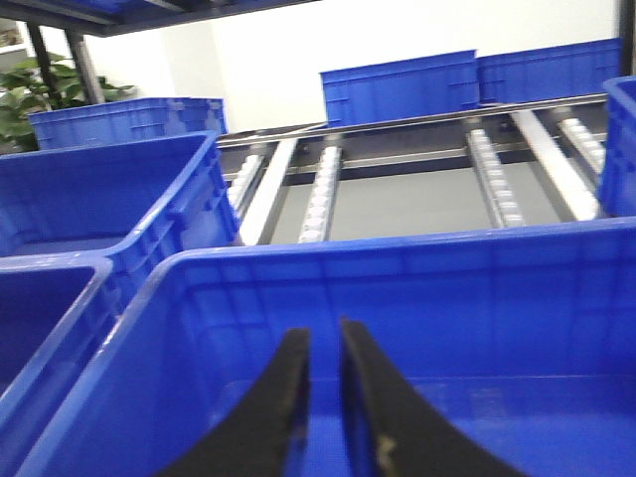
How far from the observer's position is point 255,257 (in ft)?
1.396

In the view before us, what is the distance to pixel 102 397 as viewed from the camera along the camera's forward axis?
32.9 cm

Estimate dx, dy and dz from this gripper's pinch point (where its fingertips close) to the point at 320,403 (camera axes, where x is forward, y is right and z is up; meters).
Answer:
(0.359, 0.002, -0.139)

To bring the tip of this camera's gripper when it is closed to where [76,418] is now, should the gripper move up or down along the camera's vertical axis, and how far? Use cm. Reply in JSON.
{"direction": "down", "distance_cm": 8.6}

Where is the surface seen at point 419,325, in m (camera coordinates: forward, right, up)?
(0.442, 0.095, -0.088)

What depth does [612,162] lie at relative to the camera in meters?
0.629

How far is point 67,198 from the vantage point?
0.818 m

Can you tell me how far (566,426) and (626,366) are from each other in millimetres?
81

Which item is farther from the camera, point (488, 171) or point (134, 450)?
point (488, 171)

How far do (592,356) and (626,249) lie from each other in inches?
4.45

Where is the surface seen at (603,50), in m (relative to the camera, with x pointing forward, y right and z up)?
(1.560, 0.913, 0.560)

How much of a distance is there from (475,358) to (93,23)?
199.3 cm

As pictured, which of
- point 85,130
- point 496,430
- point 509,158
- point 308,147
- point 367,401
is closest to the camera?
point 367,401

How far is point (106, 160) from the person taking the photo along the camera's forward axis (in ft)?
2.534

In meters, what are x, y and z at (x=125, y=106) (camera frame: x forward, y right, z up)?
(1.496, -0.574, 0.366)

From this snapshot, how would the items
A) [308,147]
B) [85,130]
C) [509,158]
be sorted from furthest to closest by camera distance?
1. [85,130]
2. [308,147]
3. [509,158]

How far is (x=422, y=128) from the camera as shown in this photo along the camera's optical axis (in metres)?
1.032

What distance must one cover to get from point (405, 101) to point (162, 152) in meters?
0.845

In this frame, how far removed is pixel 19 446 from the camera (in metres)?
0.320

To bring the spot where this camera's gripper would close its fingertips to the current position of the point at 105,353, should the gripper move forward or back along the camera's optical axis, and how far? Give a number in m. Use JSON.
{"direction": "forward", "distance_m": 0.232}

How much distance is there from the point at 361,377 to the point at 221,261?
1.137ft

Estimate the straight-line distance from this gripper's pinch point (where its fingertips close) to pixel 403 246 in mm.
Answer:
291

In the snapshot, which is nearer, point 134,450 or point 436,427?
point 436,427

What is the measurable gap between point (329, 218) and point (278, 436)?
2.464 feet

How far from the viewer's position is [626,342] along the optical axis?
1.390 feet

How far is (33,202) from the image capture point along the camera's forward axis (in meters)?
0.829

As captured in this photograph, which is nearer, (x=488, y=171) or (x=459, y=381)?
(x=459, y=381)
